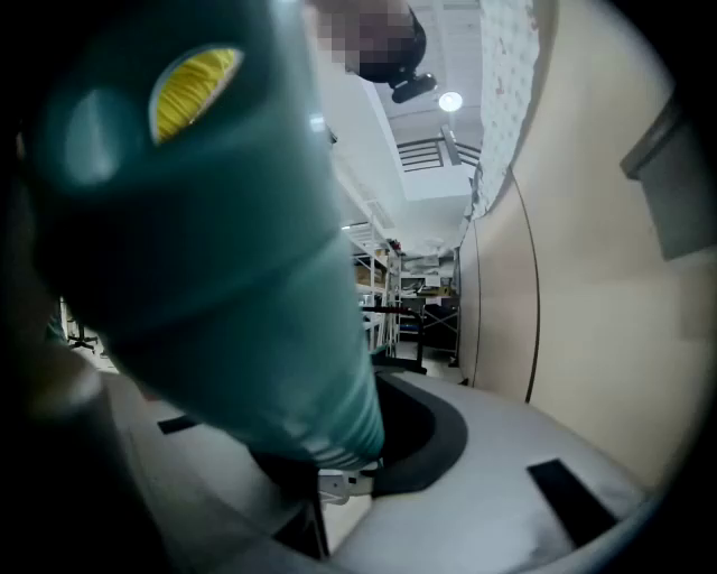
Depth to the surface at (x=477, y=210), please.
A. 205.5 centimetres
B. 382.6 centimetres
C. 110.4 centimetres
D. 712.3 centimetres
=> C. 110.4 centimetres
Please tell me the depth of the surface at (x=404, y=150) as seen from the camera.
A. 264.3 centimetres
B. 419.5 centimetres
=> A. 264.3 centimetres
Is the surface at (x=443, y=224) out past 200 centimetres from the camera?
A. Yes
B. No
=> A. Yes
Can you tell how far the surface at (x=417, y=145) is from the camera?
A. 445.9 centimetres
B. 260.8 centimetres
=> B. 260.8 centimetres
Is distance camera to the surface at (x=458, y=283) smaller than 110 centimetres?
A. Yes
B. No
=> B. No
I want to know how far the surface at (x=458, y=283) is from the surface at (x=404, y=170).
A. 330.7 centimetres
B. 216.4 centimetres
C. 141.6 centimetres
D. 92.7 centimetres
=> B. 216.4 centimetres
